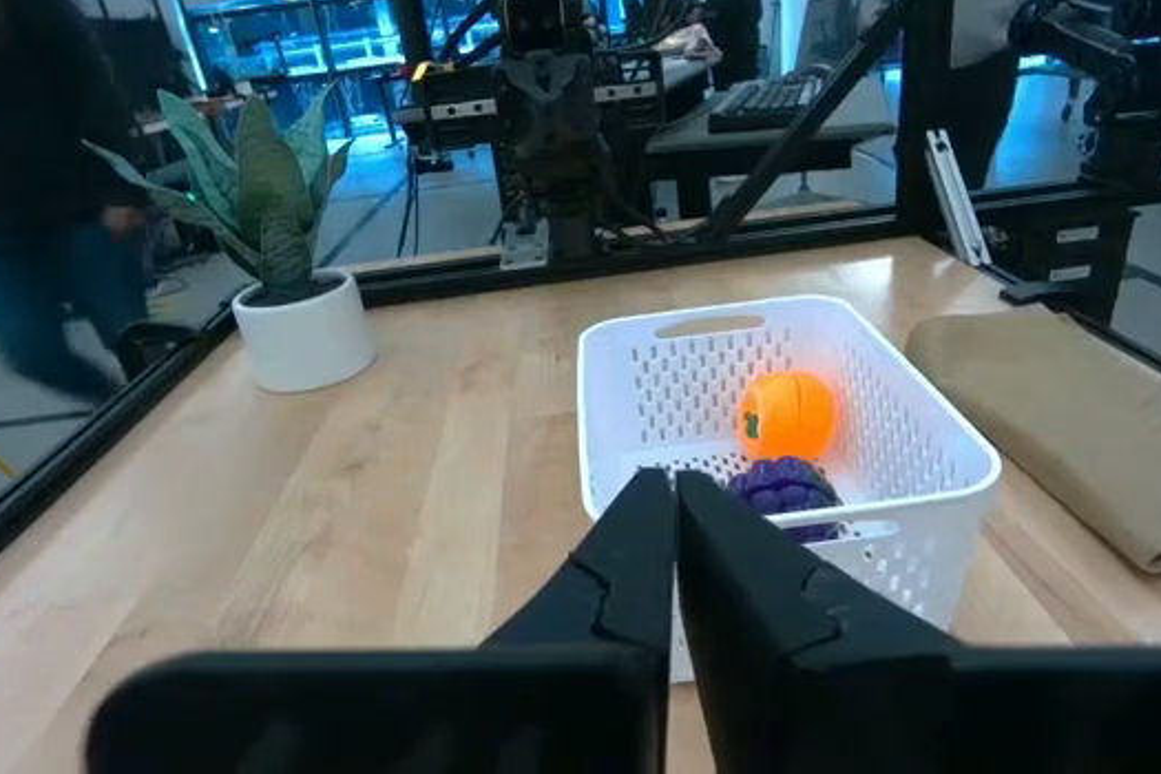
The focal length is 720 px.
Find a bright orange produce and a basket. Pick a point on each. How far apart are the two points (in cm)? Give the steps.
Bright orange produce: at (790, 401), depth: about 38.3 cm
Basket: at (666, 365), depth: about 41.5 cm
Offset in the image plane: about 6.7 cm
Depth offset = 41.5 - 38.3 = 3.2 cm
Distance = sqrt(offset in the image plane^2 + depth offset^2) = sqrt(6.7^2 + 3.2^2) = 7.4 cm
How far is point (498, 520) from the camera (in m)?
0.395
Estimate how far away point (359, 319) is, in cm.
59.5
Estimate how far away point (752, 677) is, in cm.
6.9
